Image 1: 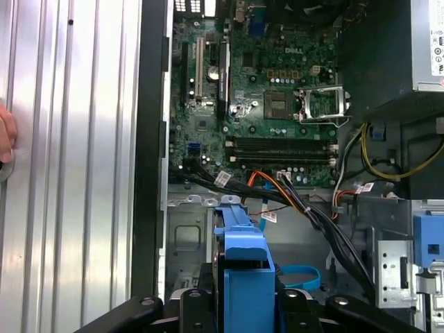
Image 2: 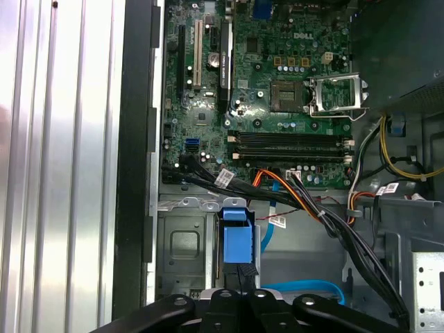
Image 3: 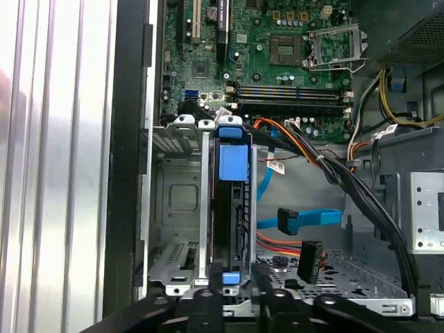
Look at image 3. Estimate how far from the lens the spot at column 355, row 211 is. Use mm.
Around 304 millimetres.
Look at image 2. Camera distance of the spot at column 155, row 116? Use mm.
It's 195 millimetres away.
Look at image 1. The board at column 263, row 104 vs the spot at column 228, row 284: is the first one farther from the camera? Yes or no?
Yes.
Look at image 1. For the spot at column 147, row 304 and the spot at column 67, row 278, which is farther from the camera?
The spot at column 67, row 278, by depth.
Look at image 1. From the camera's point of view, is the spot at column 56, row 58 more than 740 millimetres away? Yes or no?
No.
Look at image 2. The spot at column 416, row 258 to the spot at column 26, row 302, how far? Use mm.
The distance is about 422 millimetres.
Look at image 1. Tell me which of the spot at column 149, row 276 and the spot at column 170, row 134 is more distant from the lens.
The spot at column 170, row 134, I'd say.
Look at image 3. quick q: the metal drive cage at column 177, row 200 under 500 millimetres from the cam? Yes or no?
Yes.
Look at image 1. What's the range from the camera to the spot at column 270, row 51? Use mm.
The camera is 406 millimetres from the spot at column 270, row 51.
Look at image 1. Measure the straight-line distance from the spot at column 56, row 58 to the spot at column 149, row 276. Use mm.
My estimate is 365 millimetres.
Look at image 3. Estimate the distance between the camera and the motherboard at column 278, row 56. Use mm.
It's 355 millimetres away.
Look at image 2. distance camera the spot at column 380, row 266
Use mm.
About 255 millimetres from the camera.
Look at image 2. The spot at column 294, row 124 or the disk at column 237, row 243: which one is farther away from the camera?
The spot at column 294, row 124 is further away.
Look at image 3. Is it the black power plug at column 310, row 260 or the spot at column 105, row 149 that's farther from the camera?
the spot at column 105, row 149
